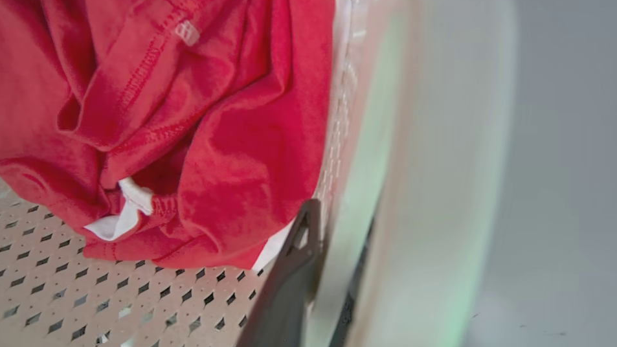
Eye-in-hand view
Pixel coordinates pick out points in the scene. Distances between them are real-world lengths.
Straight-line distance, point 488,331 to point 85,184: fifty centimetres.
The range from the camera to point 85,184 is twenty centimetres.
Relative to the camera, point 554,293 sits at a depth of thirty-nine centimetres.
Between point 488,331 and point 168,241, the one that comes first in depth is point 168,241.
